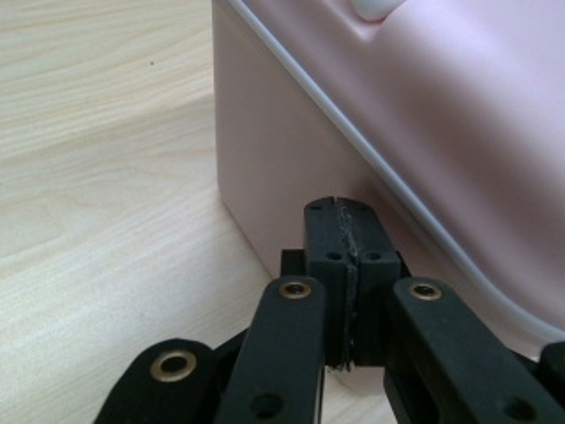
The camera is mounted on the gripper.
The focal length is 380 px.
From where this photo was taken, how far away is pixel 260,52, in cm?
12.1
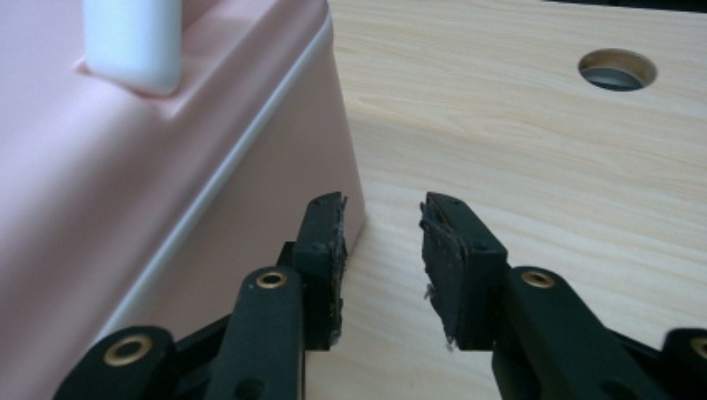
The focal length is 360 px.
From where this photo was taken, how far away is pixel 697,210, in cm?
19.6
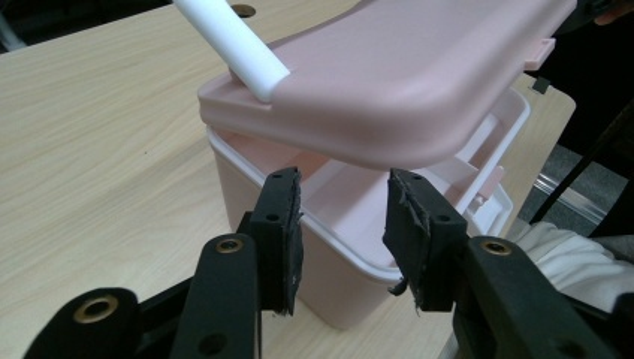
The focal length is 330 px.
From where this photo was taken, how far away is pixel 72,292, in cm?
25.5
